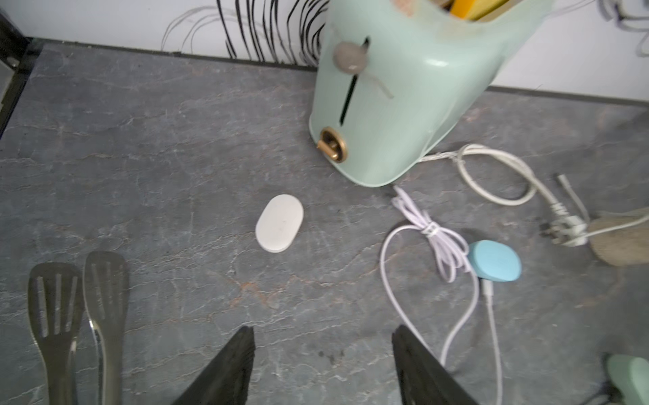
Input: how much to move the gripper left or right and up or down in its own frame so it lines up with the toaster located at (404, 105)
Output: Right 6.1 cm and up 7.3 cm.
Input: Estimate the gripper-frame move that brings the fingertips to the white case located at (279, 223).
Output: Left 4.5 cm, down 3.5 cm and forward 14.0 cm.
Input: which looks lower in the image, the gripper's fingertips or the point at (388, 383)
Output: The point at (388, 383).
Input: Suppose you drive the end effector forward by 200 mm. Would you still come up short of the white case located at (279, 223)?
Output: No.
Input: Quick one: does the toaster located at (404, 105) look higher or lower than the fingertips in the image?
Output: Higher.
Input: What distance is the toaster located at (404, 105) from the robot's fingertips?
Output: 15.4 cm.
